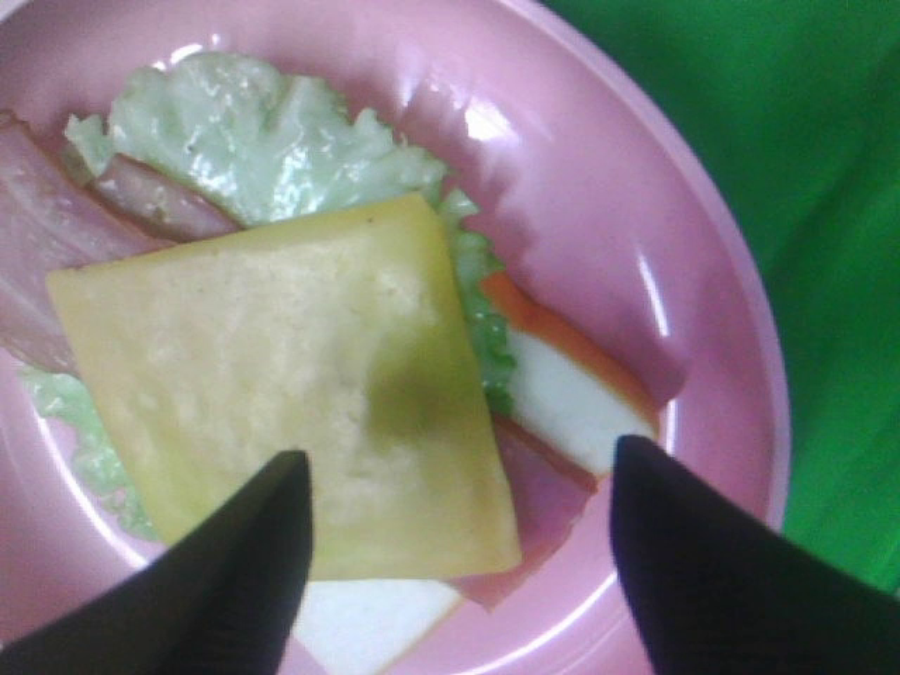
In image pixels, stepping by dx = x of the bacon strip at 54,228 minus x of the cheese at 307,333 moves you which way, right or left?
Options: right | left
left
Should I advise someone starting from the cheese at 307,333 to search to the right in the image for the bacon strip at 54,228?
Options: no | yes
no
